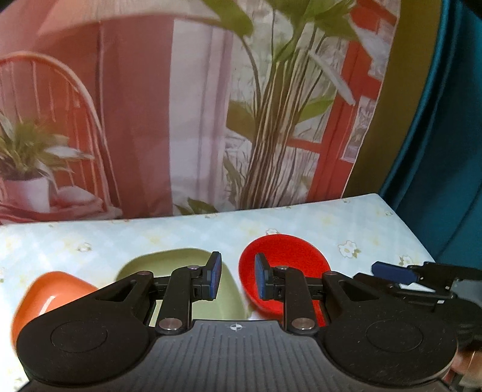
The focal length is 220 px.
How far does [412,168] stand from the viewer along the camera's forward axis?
0.51m

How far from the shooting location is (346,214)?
0.43 metres

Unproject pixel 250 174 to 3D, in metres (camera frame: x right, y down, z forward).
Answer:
(0.027, -0.055, 0.430)

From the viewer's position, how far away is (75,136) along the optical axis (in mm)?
298

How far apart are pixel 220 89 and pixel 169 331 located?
33.3 centimetres

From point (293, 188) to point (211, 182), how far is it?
6.70 inches

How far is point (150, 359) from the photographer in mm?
44

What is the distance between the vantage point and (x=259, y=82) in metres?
0.31

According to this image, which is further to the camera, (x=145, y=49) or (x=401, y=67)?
(x=401, y=67)

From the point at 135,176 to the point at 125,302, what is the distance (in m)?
0.36

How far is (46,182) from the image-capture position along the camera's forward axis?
0.33 meters

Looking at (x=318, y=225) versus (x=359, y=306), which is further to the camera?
(x=318, y=225)

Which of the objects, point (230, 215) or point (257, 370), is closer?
point (257, 370)

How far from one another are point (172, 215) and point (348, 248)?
352 mm

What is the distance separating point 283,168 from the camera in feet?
1.41

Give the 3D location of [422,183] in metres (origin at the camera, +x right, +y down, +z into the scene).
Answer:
(0.471, -0.052, 0.424)

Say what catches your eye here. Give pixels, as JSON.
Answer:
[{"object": "teal curtain", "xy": [445, 135]}]

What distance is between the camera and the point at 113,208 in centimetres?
42.0
